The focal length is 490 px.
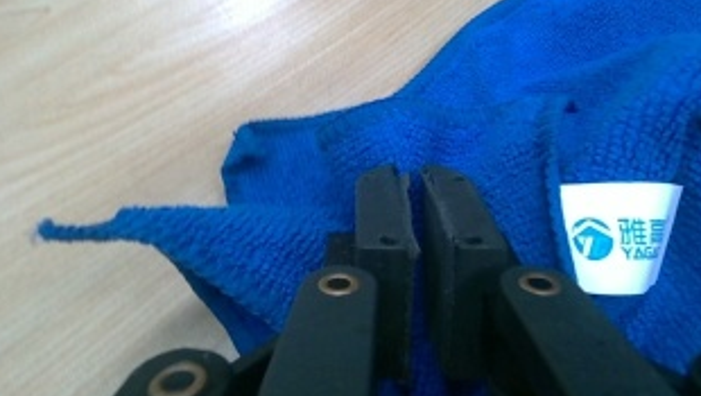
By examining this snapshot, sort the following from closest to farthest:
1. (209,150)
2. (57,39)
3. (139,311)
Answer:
(139,311) < (209,150) < (57,39)

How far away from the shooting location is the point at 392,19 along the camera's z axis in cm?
18.7

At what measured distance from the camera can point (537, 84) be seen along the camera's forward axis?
0.162 m

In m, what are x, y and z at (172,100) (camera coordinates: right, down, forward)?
(-0.061, -0.034, 0.167)

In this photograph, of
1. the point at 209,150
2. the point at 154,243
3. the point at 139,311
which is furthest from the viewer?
the point at 209,150

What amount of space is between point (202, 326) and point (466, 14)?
0.483 feet

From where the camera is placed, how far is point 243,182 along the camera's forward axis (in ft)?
0.457

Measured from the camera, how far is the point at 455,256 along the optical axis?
78 mm

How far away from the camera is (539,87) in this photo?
0.161 metres

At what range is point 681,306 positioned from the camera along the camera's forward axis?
9.7cm

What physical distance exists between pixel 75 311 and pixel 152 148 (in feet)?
0.176

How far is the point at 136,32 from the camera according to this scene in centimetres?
18.4

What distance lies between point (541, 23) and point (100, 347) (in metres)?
0.170

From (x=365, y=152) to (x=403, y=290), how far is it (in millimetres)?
60

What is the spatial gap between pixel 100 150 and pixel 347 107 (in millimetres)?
81

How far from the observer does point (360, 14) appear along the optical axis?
18.8 centimetres

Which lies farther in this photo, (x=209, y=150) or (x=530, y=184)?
(x=209, y=150)

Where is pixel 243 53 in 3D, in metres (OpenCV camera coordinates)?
(-0.039, -0.053, 0.178)

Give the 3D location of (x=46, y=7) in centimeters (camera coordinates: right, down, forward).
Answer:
(-12.1, -7.6, 19.2)

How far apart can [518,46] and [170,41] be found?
0.127 meters

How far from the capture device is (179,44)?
18.1 centimetres

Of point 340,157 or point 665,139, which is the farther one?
point 340,157

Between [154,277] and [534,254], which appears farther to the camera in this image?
[154,277]
